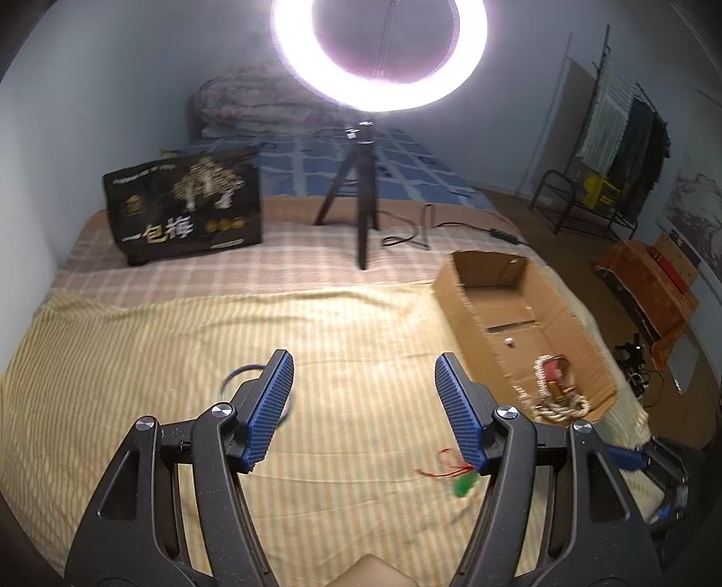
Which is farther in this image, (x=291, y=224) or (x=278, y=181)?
(x=278, y=181)

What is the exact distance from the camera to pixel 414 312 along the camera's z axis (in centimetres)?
34.4

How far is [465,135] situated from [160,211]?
1816 mm

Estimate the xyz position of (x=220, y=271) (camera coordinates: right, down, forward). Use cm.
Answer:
(-19.1, -1.8, 34.1)

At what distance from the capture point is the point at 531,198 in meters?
1.943

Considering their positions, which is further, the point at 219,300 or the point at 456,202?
the point at 456,202

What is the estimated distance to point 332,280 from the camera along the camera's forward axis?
0.365 metres

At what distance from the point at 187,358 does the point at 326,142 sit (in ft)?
2.968

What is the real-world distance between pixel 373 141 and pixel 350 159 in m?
0.042

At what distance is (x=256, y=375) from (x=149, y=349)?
130 mm

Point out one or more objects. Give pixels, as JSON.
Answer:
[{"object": "thin dark bangle", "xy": [239, 377]}]

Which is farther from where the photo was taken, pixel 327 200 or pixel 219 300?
pixel 327 200

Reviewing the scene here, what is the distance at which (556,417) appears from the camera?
0.236 meters

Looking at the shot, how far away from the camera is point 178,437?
0.060m

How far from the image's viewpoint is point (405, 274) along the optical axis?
0.403m

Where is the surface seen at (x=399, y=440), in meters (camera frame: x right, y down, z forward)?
(0.034, 0.140, 0.223)

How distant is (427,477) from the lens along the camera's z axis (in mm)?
199

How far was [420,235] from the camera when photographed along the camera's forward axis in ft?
1.615
